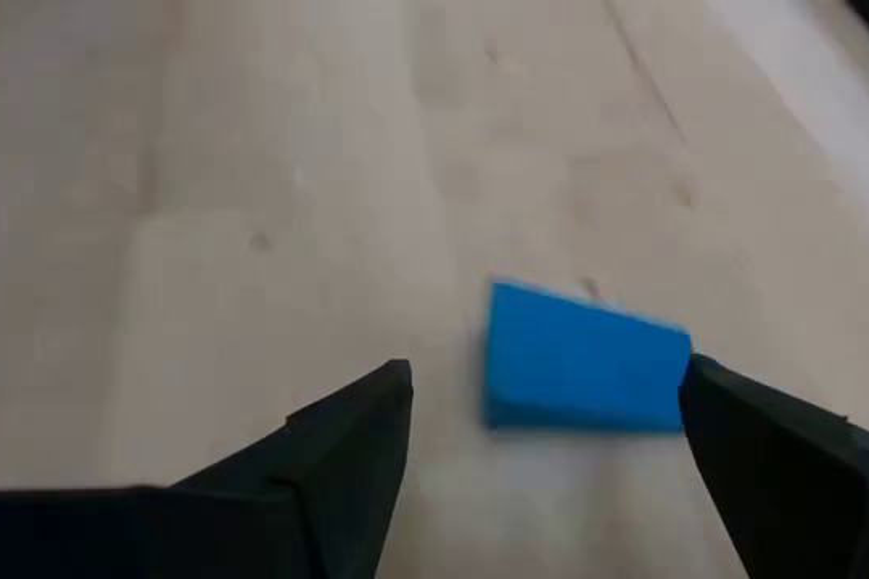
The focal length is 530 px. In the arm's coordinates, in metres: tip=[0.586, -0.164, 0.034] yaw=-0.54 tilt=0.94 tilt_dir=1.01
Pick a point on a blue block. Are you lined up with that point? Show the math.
Blue block: pixel (583, 361)
Going straight down, the gripper lands at: (547, 398)
Offset right in the image: about 0.010 m
Offset up in the image: about 0.011 m
Image right, in the arm's axes = (cos(yaw), sin(yaw)) = (cos(-0.54), sin(-0.54)) = (0.858, -0.514)
Image up, in the arm's axes = (-sin(yaw), cos(yaw)) = (0.514, 0.858)
Move = offset right * image right + offset up * image up = 0.010 * (0.858, -0.514) + 0.011 * (0.514, 0.858) = (0.014, 0.004) m
New position = tip + move = (0.586, -0.164) + (0.014, 0.004) = (0.600, -0.160) m
Length of the move = sqrt(0.014^2 + 0.004^2) = 0.015 m
Lined up (within 0.02 m)? 0.015 < 0.02, so yes
